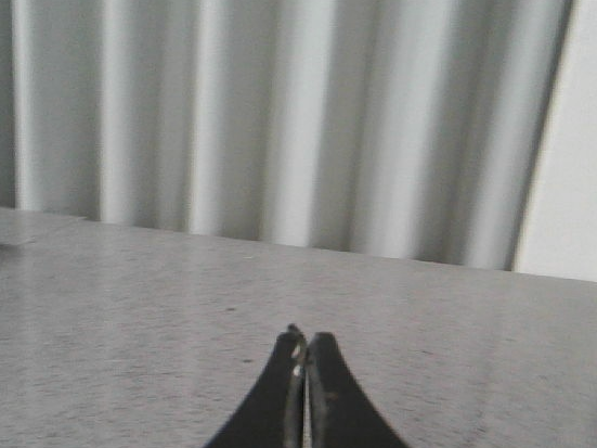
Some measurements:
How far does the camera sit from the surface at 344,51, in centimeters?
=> 64.3 cm
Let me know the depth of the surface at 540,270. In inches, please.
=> 26.2 in
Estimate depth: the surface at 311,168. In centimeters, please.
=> 68.0 cm
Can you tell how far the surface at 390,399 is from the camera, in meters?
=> 0.372 m
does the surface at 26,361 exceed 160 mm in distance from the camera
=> yes
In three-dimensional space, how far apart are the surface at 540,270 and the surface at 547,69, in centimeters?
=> 24.2 cm
